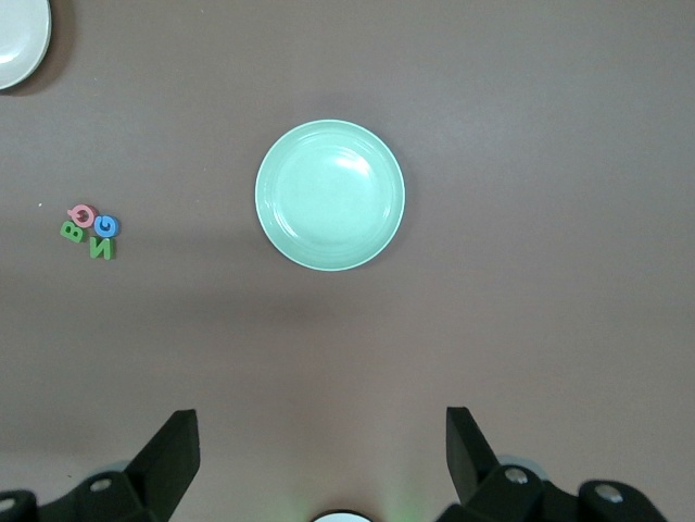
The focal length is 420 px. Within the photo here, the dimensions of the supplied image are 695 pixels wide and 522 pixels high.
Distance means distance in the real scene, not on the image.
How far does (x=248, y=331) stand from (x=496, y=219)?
0.391m

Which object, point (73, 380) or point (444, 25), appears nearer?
point (444, 25)

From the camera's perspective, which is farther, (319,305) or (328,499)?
(328,499)

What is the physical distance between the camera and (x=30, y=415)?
26.36 inches

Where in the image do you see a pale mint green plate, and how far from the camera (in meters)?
(329,195), 0.577 meters

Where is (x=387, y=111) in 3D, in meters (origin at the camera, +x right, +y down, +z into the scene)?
(0.049, -0.200, 0.555)

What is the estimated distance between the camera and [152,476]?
0.115m

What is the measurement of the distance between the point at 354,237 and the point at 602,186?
34.1cm

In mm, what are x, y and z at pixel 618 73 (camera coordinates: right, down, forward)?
(344, -243, 534)

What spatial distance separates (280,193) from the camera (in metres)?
0.578

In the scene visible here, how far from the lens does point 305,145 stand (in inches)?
22.15

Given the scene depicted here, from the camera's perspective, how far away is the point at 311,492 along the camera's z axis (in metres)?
0.673

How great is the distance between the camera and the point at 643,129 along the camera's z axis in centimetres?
54.5

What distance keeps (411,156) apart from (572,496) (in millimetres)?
505

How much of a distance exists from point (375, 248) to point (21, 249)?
1.714 feet

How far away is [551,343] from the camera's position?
60.8 cm

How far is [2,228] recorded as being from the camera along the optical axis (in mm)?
610
